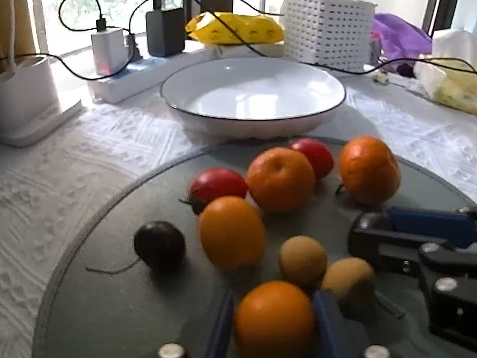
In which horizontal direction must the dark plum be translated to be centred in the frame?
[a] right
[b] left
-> a
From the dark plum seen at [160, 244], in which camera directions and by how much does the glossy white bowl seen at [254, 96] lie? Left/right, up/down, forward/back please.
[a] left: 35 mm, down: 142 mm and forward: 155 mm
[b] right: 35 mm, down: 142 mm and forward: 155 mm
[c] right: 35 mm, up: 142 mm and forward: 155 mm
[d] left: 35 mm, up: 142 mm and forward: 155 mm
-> c
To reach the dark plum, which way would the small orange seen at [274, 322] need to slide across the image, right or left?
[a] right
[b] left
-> b
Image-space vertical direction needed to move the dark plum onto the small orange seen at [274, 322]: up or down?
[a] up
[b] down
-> b
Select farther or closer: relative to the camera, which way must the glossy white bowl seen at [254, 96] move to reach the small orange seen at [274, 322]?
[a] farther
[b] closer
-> b
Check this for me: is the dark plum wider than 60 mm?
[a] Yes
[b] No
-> b
